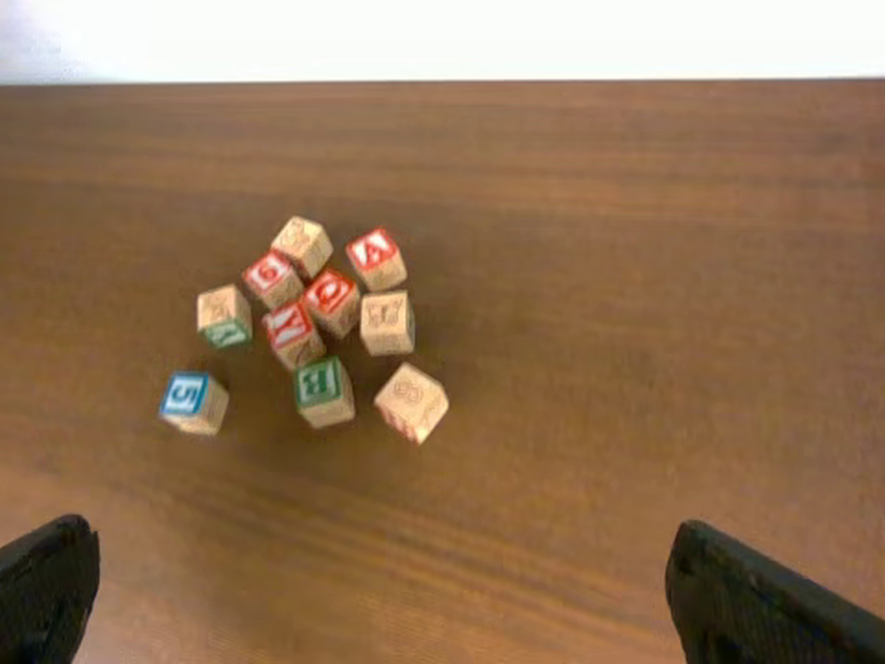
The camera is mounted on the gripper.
Input: What's the tan cube at (412, 403)'s width?
[A] 6 cm
[B] 4 cm
[C] 3 cm
Output: B
